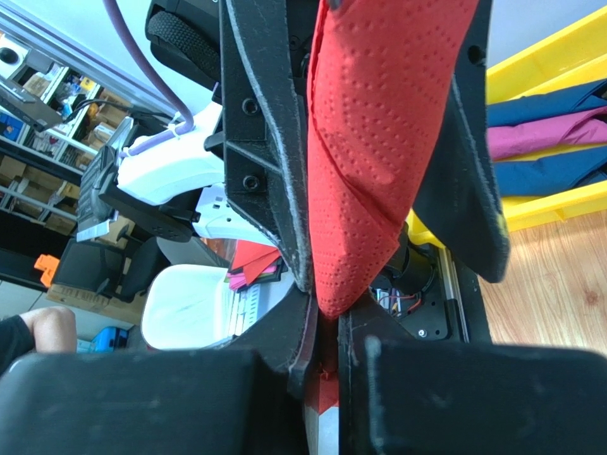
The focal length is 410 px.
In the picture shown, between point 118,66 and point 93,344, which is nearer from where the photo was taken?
point 118,66

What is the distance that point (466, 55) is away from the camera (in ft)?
0.457

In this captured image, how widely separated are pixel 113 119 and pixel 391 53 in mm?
4748

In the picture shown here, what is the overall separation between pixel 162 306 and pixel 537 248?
132.6 cm

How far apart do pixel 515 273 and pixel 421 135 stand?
463 mm

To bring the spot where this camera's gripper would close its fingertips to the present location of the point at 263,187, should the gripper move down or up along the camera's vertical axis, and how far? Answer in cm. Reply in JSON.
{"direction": "up", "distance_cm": 3.3}

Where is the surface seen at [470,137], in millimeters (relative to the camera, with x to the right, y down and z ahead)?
(53, -29, 126)

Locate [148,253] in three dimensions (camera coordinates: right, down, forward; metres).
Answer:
(-1.359, 0.225, 3.674)

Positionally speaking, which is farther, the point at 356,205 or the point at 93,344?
the point at 93,344

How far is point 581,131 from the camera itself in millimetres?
457

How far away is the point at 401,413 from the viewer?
0.099 ft

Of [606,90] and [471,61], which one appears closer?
[471,61]

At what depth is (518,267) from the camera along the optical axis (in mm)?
475

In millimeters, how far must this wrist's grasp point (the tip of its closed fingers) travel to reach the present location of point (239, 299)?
858

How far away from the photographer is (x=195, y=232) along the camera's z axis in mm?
518

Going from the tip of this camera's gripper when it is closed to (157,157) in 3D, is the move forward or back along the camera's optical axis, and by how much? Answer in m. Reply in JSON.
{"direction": "forward", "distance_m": 0.241}

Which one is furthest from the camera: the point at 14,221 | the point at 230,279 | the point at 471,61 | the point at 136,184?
the point at 14,221

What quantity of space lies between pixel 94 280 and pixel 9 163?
74.67 inches

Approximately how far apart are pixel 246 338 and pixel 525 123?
1.836 feet

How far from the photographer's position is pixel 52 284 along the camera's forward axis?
3520 millimetres

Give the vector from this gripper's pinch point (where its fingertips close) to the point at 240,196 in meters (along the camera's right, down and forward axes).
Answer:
(-0.034, -0.029, 0.018)

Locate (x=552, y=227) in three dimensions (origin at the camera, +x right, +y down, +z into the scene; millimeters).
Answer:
(294, 0, 461)

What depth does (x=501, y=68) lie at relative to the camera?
1.789ft

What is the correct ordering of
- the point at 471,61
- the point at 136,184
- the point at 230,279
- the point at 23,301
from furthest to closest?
the point at 23,301
the point at 230,279
the point at 136,184
the point at 471,61

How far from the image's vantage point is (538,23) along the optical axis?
59.0 centimetres

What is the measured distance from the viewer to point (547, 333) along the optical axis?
0.418 m

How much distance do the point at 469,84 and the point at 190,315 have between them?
1528 millimetres
